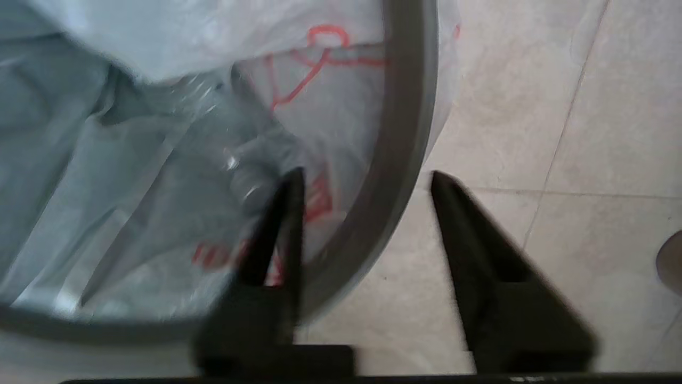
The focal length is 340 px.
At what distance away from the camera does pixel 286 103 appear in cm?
12.3

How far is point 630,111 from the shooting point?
0.413m

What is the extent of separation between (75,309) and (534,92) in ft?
1.488

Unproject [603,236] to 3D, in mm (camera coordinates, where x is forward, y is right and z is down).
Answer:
(490, 379, 63)

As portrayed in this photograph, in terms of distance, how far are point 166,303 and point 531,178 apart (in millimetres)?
445

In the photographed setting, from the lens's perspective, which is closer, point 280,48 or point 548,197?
point 280,48

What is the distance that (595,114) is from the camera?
412 mm

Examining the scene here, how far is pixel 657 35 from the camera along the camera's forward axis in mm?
376

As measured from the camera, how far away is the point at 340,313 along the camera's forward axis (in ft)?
1.716

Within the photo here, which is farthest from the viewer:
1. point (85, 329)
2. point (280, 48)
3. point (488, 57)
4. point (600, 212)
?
point (600, 212)

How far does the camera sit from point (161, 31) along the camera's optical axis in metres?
0.102

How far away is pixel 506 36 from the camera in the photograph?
1.209 ft

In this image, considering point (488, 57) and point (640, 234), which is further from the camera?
point (640, 234)

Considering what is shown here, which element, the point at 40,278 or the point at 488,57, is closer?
the point at 40,278

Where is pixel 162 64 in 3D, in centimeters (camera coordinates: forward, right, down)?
(10.4, -5.5, -3.9)

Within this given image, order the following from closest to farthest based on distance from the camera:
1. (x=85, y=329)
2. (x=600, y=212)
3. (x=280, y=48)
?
1. (x=280, y=48)
2. (x=85, y=329)
3. (x=600, y=212)

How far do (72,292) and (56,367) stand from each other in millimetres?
30

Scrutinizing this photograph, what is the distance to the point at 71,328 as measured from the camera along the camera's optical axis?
13.6cm

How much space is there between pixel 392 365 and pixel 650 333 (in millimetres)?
447

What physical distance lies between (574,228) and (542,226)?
0.049 metres

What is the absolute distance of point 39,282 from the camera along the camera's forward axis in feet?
0.469

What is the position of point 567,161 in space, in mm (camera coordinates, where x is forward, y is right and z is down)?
(437, 291, -40)
